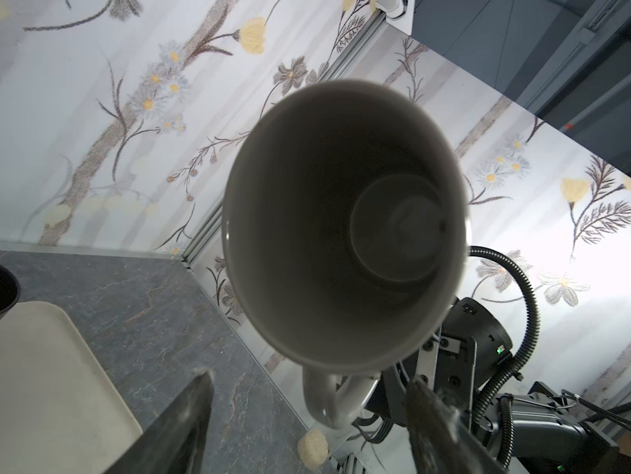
Pixel column 23, row 32 — depth?
A) 32.3 centimeters
B) 58.2 centimeters
C) 104.9 centimeters
D) 17.9 centimeters

A

Checking: how far is pixel column 594, row 196 from my camera right now?
A) 126.8 centimeters
B) 34.8 centimeters
C) 66.5 centimeters
D) 18.3 centimeters

C

How far from the camera would you say pixel column 50, row 225 is?
A) 48.1 centimeters
B) 70.6 centimeters

A

Can you tell how far pixel column 60, row 269 is from the camera?
A) 84.5 centimeters
B) 289.7 centimeters
C) 156.5 centimeters
D) 45.6 centimeters

D

